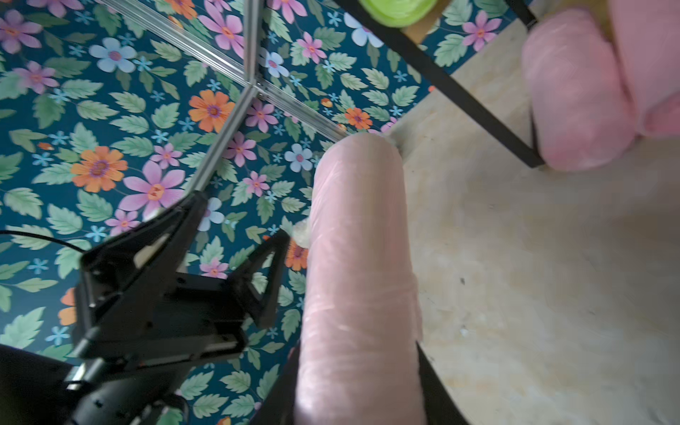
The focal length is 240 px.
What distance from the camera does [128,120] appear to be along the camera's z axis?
591 mm

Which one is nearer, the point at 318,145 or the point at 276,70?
the point at 276,70

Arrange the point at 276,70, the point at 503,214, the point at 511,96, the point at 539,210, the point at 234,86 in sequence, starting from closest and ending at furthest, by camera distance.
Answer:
the point at 539,210 → the point at 503,214 → the point at 511,96 → the point at 276,70 → the point at 234,86

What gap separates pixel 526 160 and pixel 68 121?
887mm

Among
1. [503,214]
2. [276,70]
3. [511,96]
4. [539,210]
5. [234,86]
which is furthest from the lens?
[234,86]

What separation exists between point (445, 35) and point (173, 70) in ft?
2.255

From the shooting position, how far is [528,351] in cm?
17.6

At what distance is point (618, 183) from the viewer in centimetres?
17.0

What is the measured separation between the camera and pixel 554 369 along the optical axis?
0.159 metres

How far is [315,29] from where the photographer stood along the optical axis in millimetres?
512

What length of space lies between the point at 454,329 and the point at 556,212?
0.441 ft

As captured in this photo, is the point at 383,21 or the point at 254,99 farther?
the point at 254,99

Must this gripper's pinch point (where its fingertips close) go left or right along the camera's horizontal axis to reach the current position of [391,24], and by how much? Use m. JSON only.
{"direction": "right", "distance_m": 0.022}

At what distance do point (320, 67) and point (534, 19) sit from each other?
0.444 metres

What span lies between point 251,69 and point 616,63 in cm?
70.1

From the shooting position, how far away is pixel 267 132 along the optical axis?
2.354ft

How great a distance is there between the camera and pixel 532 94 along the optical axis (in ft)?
0.690

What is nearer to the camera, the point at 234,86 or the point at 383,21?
the point at 383,21

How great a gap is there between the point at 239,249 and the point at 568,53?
0.701 metres

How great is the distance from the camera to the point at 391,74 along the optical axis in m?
0.548

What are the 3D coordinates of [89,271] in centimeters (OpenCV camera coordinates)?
(-13.3, 3.0, 12.1)

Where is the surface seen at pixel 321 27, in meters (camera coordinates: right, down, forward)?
(-0.063, -0.356, 0.503)

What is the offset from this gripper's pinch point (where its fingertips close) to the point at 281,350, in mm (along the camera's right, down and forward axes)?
(-194, 320, 565)

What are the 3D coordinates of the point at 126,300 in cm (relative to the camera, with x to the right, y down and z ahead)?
(-10.6, 4.1, 11.2)

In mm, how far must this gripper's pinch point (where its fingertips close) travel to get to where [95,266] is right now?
138

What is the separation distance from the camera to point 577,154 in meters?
0.167

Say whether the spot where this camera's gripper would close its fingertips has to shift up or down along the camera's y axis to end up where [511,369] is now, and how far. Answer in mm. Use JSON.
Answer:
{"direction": "down", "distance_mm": 64}
